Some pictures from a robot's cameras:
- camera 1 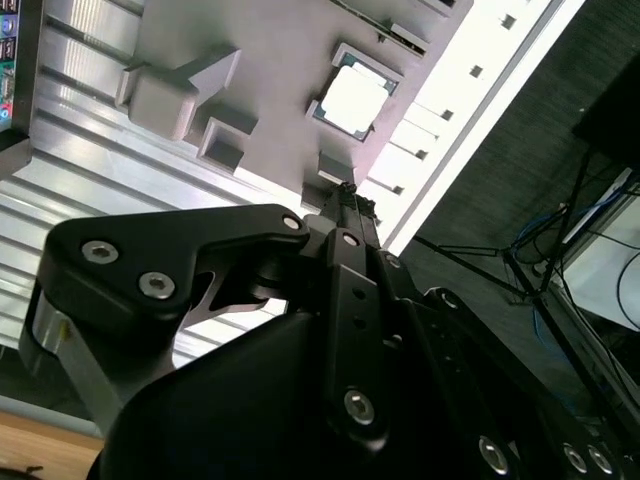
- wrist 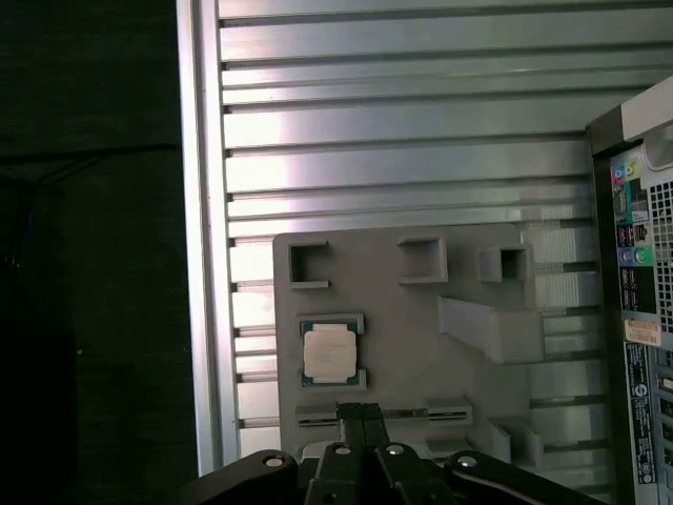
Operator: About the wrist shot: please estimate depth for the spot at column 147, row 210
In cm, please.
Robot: roughly 121.2 cm
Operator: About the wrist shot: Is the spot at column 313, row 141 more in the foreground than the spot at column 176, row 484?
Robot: yes
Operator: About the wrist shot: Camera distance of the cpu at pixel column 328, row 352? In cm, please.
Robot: roughly 34.6 cm
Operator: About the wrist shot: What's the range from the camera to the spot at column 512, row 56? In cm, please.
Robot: roughly 37.9 cm
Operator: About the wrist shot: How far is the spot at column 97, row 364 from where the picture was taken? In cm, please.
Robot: roughly 119.1 cm
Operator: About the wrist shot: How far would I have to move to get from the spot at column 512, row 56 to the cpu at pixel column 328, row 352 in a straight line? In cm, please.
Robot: roughly 31.4 cm
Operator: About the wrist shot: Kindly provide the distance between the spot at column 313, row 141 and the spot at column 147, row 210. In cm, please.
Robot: roughly 99.0 cm
